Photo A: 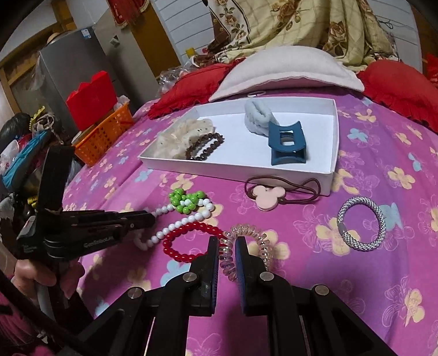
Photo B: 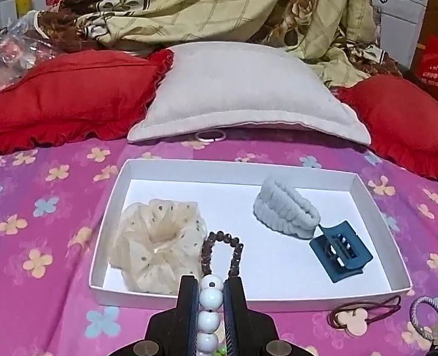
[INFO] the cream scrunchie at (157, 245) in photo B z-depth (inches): 12.9
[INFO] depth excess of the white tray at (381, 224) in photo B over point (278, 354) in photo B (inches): 12.1
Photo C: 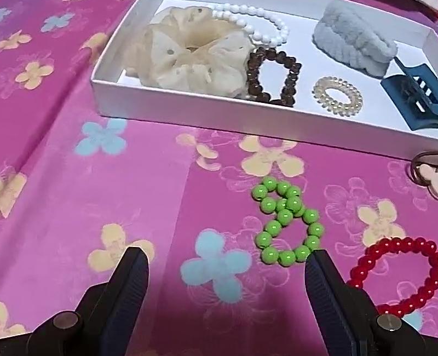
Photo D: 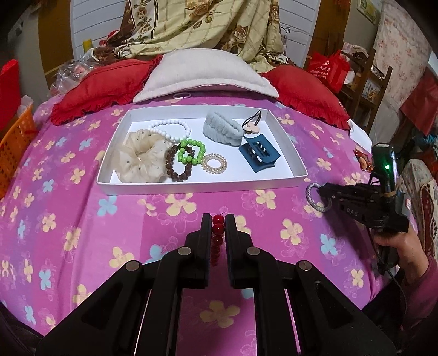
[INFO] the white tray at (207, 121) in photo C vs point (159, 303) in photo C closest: point (159, 303) in photo C
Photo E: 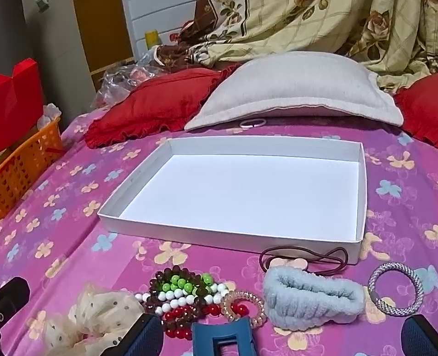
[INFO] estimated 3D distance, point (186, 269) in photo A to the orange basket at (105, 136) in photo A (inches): 25.4
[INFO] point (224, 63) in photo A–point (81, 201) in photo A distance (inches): 36.0
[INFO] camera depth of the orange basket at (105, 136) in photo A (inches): 23.1
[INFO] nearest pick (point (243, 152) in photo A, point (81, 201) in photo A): point (243, 152) in photo A
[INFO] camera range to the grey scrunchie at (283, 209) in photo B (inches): 14.5
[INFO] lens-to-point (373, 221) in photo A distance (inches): 4.8
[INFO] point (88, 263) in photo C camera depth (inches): 6.8
